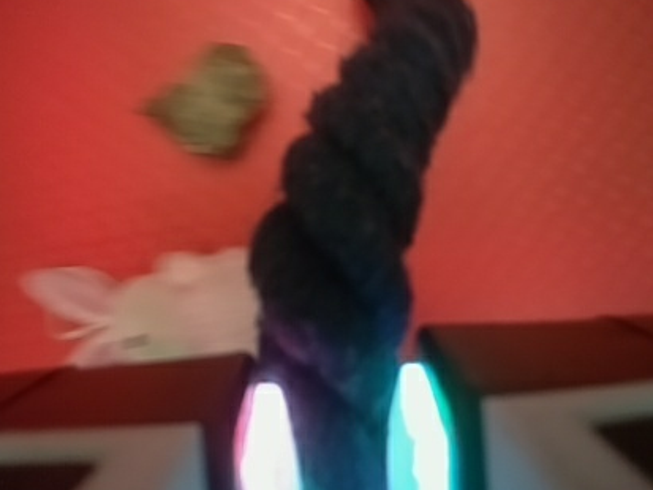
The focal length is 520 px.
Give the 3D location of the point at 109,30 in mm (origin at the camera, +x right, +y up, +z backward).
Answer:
(-75, 74, -175)

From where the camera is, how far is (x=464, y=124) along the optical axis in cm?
18.2

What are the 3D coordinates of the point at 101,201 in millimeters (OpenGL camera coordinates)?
(-81, 15, -187)

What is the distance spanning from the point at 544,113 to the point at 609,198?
4.1 centimetres

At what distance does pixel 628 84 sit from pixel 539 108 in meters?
0.035

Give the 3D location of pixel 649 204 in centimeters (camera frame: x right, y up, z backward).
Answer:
(12.1, 1.5, -18.7)

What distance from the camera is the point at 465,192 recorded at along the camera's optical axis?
18.9 cm

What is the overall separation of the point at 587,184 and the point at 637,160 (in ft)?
0.070

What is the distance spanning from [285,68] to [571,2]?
0.103m

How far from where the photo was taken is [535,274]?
0.642ft

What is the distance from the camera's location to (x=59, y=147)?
0.184m

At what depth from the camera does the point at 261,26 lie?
176 mm

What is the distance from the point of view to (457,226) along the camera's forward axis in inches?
7.56

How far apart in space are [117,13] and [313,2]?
68 millimetres

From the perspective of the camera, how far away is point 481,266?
195mm

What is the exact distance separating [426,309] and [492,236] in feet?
0.121

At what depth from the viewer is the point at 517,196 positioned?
0.619 ft

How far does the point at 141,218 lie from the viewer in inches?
7.42
